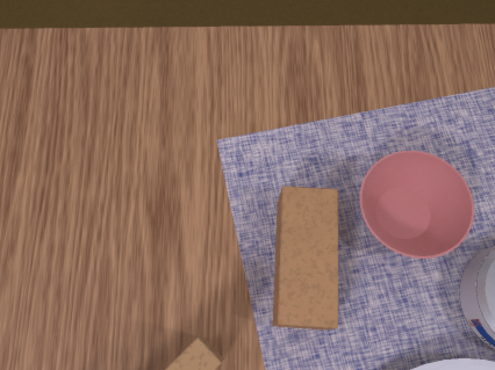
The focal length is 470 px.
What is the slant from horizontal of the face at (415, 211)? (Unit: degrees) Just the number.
0

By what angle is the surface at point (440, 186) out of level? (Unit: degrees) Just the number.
55

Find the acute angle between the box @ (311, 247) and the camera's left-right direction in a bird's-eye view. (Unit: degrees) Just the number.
87

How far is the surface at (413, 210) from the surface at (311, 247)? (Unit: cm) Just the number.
10.3

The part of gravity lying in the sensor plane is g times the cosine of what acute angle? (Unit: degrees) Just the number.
71

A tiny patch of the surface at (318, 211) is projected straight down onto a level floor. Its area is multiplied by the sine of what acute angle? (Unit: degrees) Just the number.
90

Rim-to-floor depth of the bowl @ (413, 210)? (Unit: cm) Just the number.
2.9

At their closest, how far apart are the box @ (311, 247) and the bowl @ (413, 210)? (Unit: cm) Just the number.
1.7

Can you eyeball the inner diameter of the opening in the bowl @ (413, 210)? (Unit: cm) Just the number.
8.0

